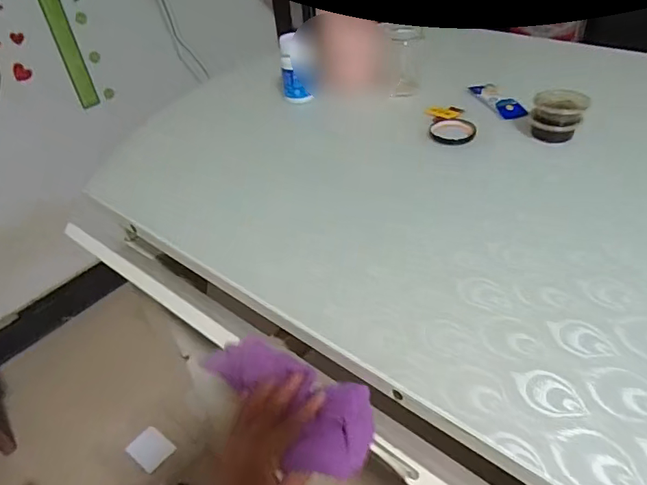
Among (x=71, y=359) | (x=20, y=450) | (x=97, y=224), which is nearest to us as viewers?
(x=97, y=224)

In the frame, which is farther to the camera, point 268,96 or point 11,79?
point 11,79

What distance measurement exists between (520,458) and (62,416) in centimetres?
134.8

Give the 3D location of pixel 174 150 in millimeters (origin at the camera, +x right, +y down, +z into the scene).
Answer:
(-240, -148, 787)

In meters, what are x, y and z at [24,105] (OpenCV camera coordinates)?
(-0.765, -0.349, 1.252)

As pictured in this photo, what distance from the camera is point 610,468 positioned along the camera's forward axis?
34.3cm

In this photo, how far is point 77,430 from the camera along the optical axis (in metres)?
1.32

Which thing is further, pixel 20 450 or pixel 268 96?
pixel 20 450

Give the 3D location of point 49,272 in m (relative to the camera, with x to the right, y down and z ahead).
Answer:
(-0.854, 0.093, 1.528)

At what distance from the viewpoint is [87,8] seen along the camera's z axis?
1.25 metres

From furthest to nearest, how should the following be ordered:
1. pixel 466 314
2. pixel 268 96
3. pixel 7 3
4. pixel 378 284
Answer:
pixel 7 3, pixel 268 96, pixel 378 284, pixel 466 314

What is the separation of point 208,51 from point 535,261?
1.31 meters

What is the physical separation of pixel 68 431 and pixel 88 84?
36.95 inches

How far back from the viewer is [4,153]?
1267mm

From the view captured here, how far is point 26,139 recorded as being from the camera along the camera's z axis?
4.258 feet

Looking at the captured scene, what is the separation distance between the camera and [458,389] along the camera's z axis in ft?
1.32

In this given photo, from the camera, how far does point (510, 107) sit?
0.74 metres

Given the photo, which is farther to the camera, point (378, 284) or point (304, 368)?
point (378, 284)

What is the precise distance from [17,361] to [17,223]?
429mm

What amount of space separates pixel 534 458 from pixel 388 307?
0.18m

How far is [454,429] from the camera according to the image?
38.3 centimetres

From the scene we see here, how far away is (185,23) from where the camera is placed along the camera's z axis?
56.56 inches

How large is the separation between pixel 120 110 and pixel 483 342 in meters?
1.32
